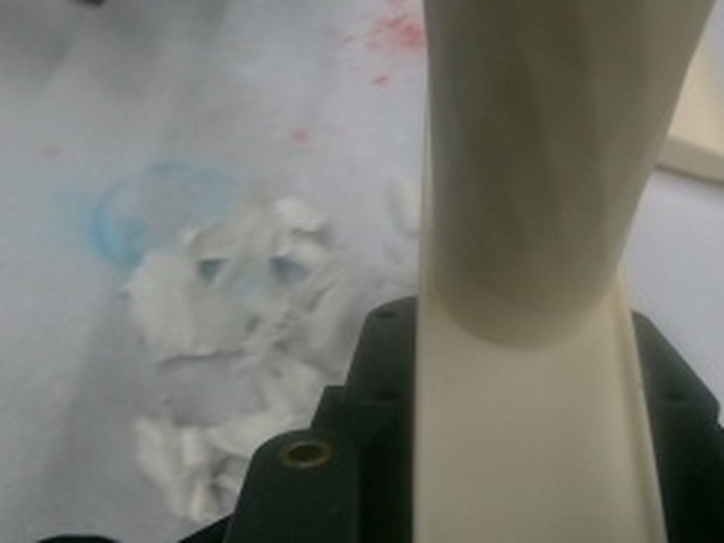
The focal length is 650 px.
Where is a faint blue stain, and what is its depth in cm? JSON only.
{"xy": [182, 194], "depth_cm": 18.4}
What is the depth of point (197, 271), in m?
0.174
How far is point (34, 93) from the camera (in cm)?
18.0
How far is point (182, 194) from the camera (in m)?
0.184
